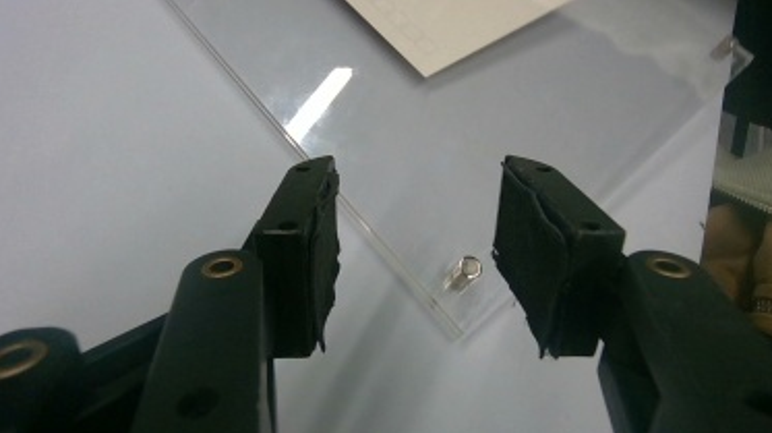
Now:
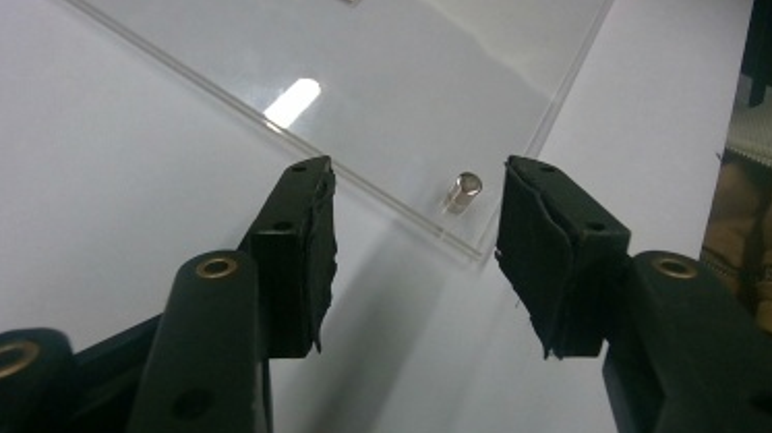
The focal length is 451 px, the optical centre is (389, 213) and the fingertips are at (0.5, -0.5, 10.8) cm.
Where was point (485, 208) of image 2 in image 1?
[481, 293]
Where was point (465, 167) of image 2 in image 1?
[469, 250]
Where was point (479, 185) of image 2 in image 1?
[478, 269]
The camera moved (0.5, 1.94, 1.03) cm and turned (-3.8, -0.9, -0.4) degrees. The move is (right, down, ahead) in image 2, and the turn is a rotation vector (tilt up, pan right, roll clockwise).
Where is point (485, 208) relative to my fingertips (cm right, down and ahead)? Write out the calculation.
Match in image 1: (481, 293)
Lens distortion: small
Corrected for the turn = (481, 293) rotated by (3.8, 0.9, 0.4) degrees = (487, 263)
Parallax in y = 263 − 208 = 55 px
Pixels from centre = 263 − 213 = 50 px
Depth = (focal length × move down − pixels from centre × move ahead) / parallax = (451 × 1.94 − 50 × 1.03) / 55 = (874.94 − 51.5) / 55 = 823.44 / 55 = 15.0 cm
Right of the camera = (x − centre x) × depth / focal length = (485 − 389) × 15.0 / 451 = 3.2 cm
Down from the camera = (y − centre y) × depth / focal length = (208 − 213) × 15.0 / 451 = -0.2 cm
Offset = (right, down, depth) − fingertips = (3.2, -0.2, 15.0) − (0.5, -0.5, 10.8) = (2.7, 0.3, 4.2) cm
Between the fingers? no
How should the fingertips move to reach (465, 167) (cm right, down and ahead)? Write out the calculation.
Match in image 1: (469, 250)
Lens distortion: small
Corrected for the turn = (469, 250) rotated by (3.8, 0.9, 0.4) degrees = (476, 221)
Parallax in y = 221 − 167 = 54 px
Pixels from centre = 221 − 213 = 8 px
Depth = (focal length × move down − pixels from centre × move ahead) / parallax = (451 × 1.94 − 8 × 1.03) / 54 = (874.94 − 8.24) / 54 = 866.7 / 54 = 16.1 cm
Right of the camera = (x − centre x) × depth / focal length = (465 − 389) × 16.1 / 451 = 2.7 cm
Down from the camera = (y − centre y) × depth / focal length = (167 − 213) × 16.1 / 451 = -1.6 cm
Offset = (right, down, depth) − fingertips = (2.7, -1.6, 16.1) − (0.5, -0.5, 10.8) = (2.2, -1.1, 5.3) cm
Between the fingers? no
